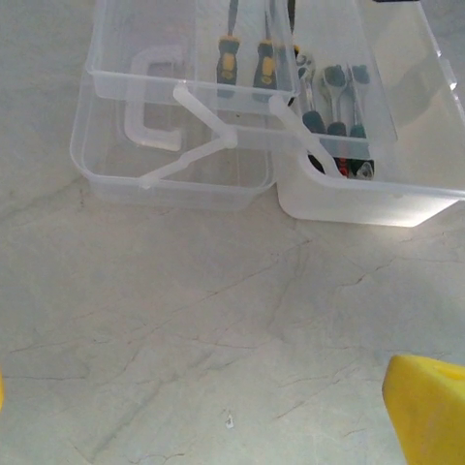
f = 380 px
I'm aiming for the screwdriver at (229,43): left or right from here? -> Looks like right.
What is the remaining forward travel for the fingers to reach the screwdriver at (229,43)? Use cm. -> The screwdriver at (229,43): 26.8 centimeters.
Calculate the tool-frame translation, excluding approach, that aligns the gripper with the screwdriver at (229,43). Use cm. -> Move the gripper 3.1 centimeters to the right and 7.7 centimeters up.
